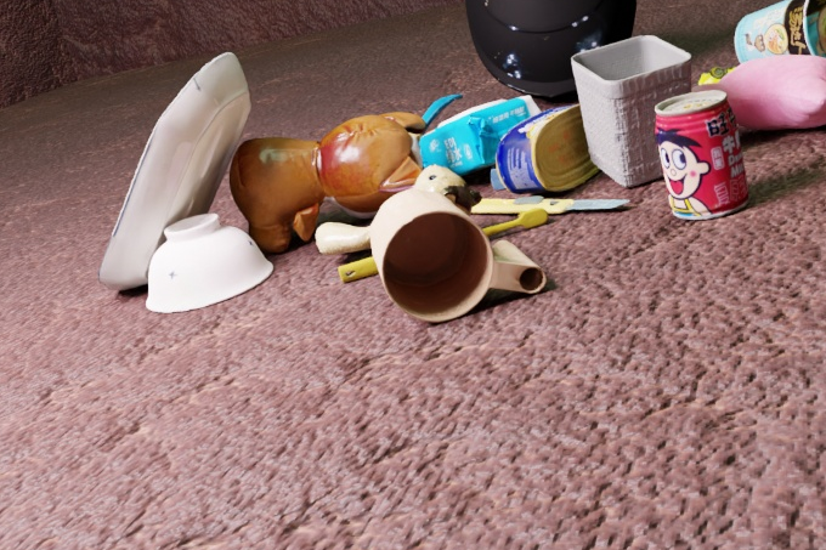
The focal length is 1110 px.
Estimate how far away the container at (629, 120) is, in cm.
105.3
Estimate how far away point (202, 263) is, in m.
0.998
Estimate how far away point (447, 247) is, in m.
0.820
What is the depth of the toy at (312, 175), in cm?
110.8
